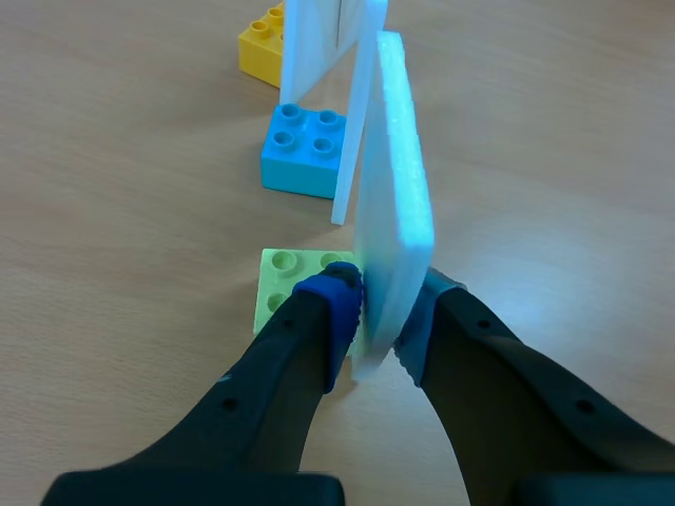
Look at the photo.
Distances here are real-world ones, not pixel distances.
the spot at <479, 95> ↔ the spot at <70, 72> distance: 20.2 cm.
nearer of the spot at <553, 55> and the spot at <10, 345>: The spot at <10, 345>.
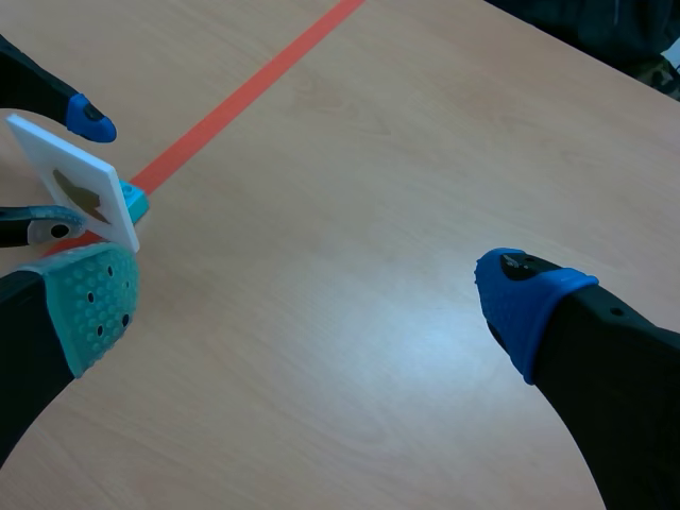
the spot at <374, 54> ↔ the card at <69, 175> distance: 33.3 cm.
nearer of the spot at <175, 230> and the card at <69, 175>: The card at <69, 175>.
